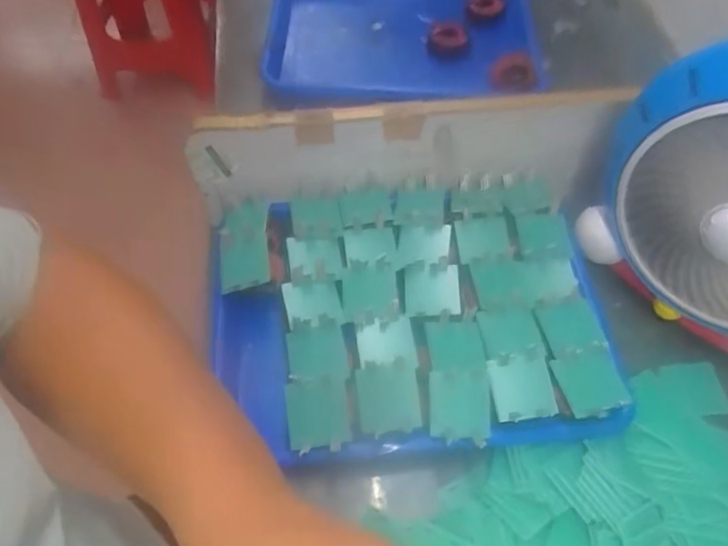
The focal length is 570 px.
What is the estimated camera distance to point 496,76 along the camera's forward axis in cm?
70.3

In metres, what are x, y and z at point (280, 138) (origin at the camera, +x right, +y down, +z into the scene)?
(-0.073, -0.116, 0.491)

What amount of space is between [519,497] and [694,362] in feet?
0.69

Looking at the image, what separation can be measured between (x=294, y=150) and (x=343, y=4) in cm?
40.5

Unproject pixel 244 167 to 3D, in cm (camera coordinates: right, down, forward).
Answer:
(-10.8, -9.5, 51.3)

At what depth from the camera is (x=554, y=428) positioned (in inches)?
16.86

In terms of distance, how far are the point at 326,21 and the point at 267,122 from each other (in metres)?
0.38

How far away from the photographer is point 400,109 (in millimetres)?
484

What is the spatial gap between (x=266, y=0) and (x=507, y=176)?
1.649 ft

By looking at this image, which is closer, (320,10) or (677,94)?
(677,94)

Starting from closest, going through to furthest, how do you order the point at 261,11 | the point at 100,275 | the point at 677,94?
the point at 100,275 → the point at 677,94 → the point at 261,11

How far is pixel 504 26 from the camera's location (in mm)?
762

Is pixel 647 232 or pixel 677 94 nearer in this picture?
pixel 677 94

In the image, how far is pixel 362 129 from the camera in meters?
0.49

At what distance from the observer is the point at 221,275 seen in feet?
1.59

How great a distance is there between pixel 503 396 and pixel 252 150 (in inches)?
11.60

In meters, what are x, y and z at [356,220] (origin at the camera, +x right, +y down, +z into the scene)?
(-0.007, -0.048, 0.514)

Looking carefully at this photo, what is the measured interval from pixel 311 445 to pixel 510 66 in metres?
0.52

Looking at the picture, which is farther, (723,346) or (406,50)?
(406,50)

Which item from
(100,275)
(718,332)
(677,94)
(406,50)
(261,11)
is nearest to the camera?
(100,275)

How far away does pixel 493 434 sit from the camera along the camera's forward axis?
42.0cm

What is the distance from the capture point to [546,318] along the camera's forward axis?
0.46m

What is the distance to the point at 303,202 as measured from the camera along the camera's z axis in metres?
0.52
